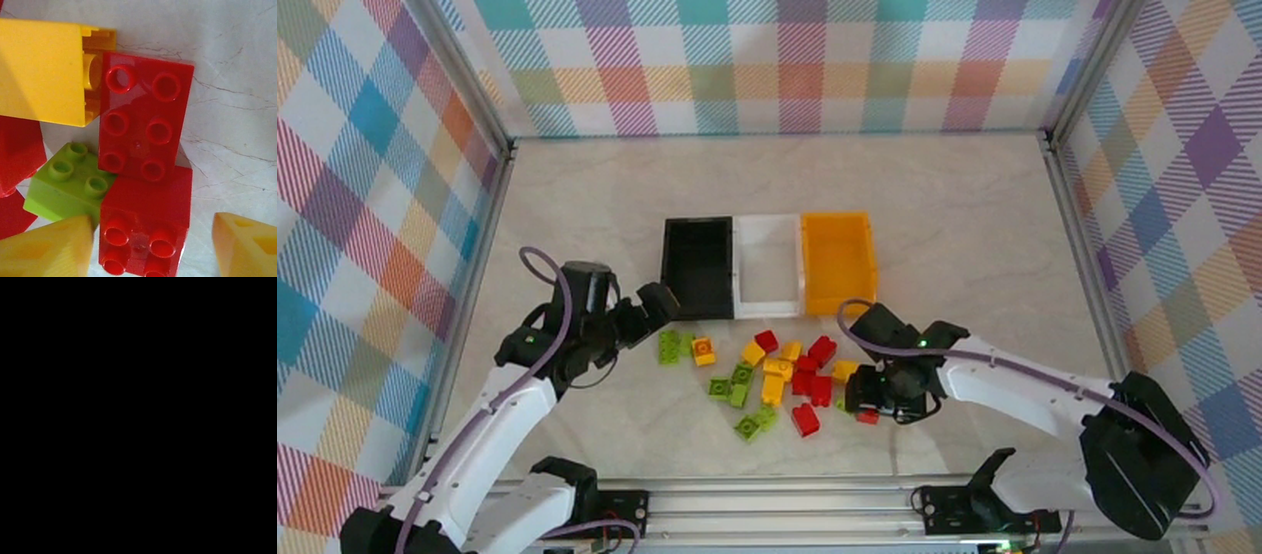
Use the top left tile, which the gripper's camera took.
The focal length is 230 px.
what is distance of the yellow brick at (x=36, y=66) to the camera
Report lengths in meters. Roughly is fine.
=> About 0.07 m.
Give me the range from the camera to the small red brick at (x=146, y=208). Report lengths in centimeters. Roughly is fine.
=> About 8 cm.
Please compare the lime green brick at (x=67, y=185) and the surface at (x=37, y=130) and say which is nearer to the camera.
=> The lime green brick at (x=67, y=185).
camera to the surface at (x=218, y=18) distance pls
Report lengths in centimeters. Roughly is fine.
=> About 8 cm.
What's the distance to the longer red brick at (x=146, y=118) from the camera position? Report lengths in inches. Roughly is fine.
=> About 3 in.
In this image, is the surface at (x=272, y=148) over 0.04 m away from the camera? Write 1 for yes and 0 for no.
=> 1
